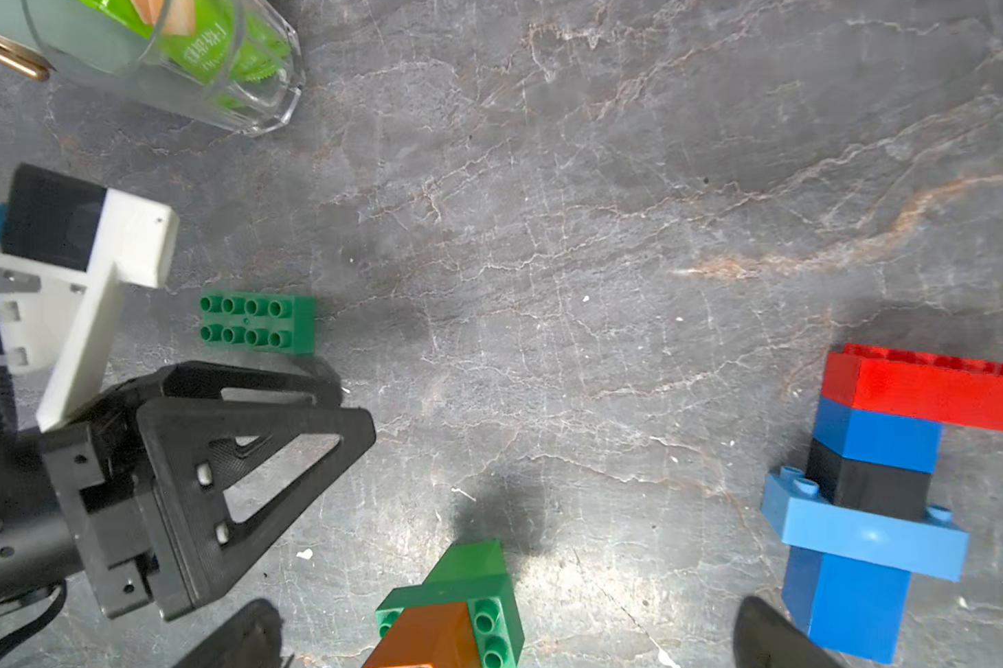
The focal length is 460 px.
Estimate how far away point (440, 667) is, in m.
0.173
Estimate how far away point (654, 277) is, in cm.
22.9
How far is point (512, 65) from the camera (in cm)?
23.8
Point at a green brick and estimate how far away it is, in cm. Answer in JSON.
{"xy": [266, 323], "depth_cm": 26.6}
